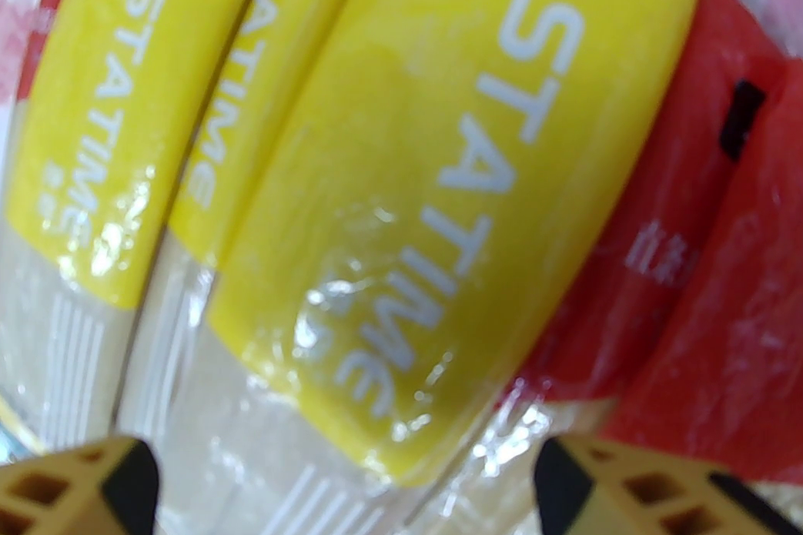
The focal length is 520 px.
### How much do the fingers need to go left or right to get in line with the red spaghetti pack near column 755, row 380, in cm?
right: 9.0 cm

